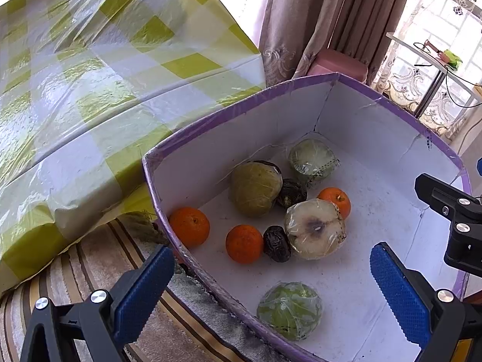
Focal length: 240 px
Query: How long would the dark fruit at <276, 246> be if I held it up to a ruler, in cm?
Result: about 4 cm
Query: What depth would a depth sensor at the camera report for the dark fruit at <276, 246>, in cm?
Result: about 22 cm
Query: Quick one: depth of the pink stool, in cm?
Result: about 101 cm
Query: Where along the depth axis is the striped cloth at <199, 361>, counting from the camera, in cm?
Result: about 9 cm
